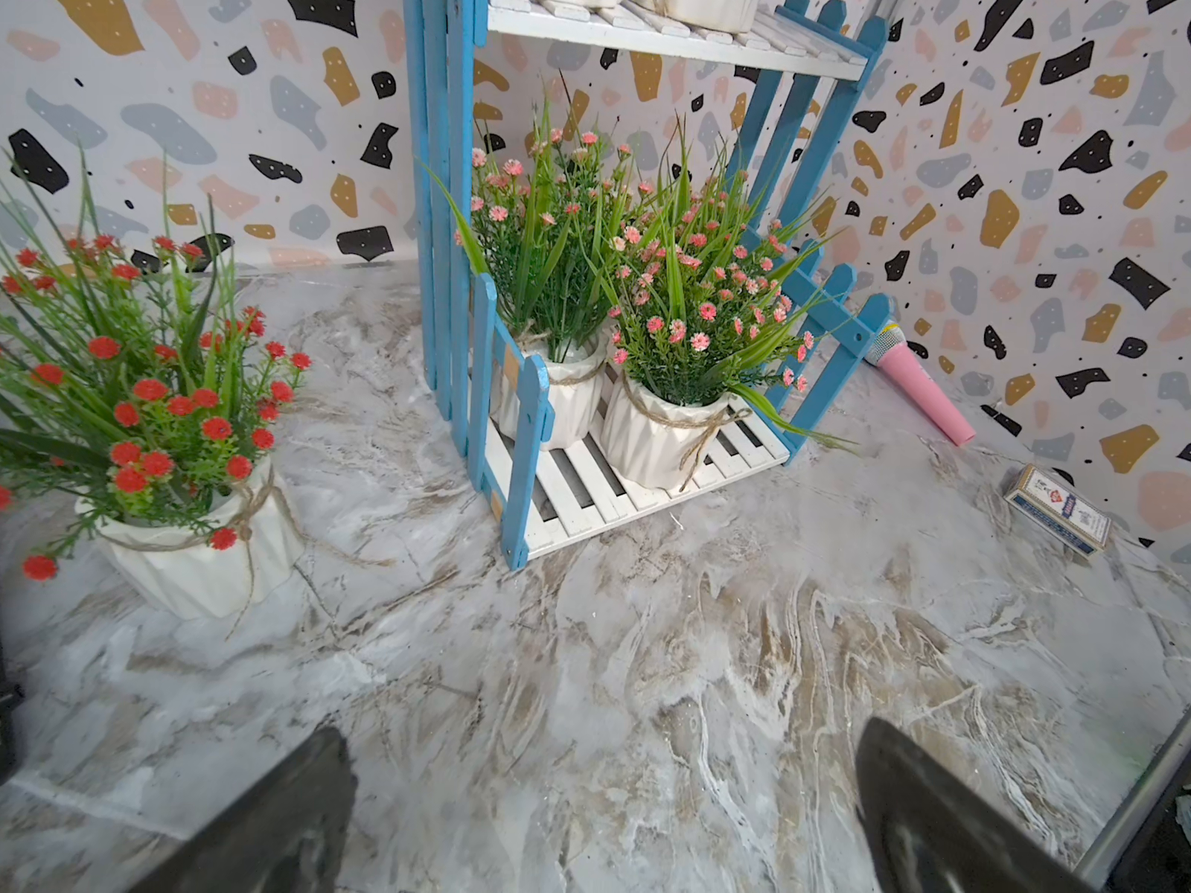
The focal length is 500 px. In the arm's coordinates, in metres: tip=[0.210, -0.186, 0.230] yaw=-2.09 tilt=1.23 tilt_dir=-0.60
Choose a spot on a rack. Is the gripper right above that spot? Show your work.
Rack: at (560, 497)
Going straight down, the gripper lands at: (501, 880)
Gap right in the image ≈ 0.013 m
Gap up in the image ≈ 0.216 m
Image right, in the arm's axes = (cos(yaw), sin(yaw)) = (cos(-2.09), sin(-2.09)) = (-0.496, -0.868)
Image up, in the arm's axes = (-sin(yaw), cos(yaw)) = (0.868, -0.496)
Move = gap right · image right + gap up · image up = 0.013 · (-0.496, -0.868) + 0.216 · (0.868, -0.496) = (0.181, -0.118) m
Target = tip + move = (0.210, -0.186) + (0.181, -0.118) = (0.391, -0.304) m
Distance to move = √(0.181² + (-0.118)²) = 0.216 m
Lined up (within 0.02 m)? 0.216 ≥ 0.02, so no
